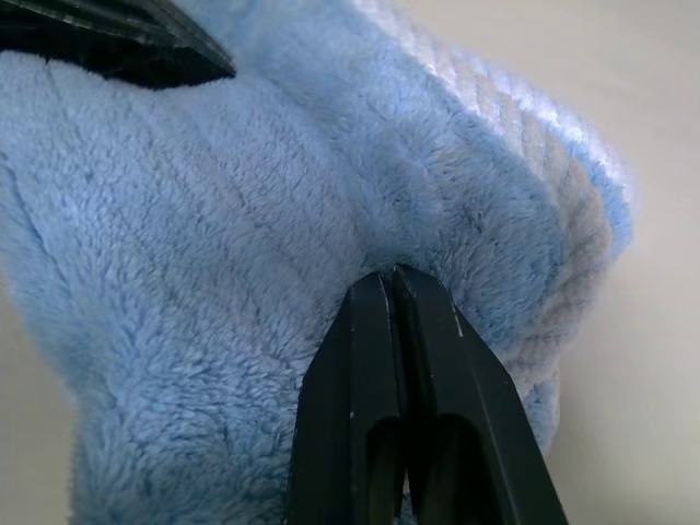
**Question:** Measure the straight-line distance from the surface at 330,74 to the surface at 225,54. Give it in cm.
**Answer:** 3.1 cm

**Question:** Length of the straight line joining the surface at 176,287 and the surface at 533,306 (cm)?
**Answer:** 6.9 cm

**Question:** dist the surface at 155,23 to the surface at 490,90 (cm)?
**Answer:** 8.1 cm

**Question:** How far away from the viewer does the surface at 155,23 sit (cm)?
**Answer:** 10.1 cm

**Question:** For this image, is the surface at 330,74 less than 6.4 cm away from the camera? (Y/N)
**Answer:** N

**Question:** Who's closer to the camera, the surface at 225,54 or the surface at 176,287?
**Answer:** The surface at 176,287

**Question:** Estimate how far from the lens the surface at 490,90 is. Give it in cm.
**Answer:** 10.2 cm

